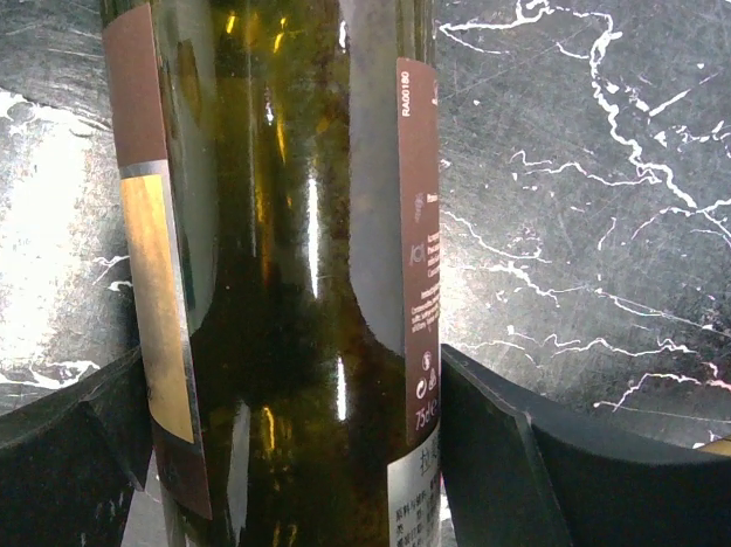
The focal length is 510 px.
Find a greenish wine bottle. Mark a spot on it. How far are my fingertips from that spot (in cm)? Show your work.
Where the fingertips would meet: pixel (296, 350), depth ≈ 14.9 cm
Greenish wine bottle: pixel (271, 92), depth ≈ 8.1 cm
Ahead = object depth - fingertip depth = 8.1 - 14.9 = -6.8 cm
Right of the fingertips ≈ -0.3 cm
Down from the fingertips ≈ -5.0 cm
Distance = √(ahead² + right² + down²) = √((-6.8)² + (-0.3)² + (-5.0)²) = 8.4 cm
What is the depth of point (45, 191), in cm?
14.8
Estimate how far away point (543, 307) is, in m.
0.192
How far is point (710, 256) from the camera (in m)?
0.205
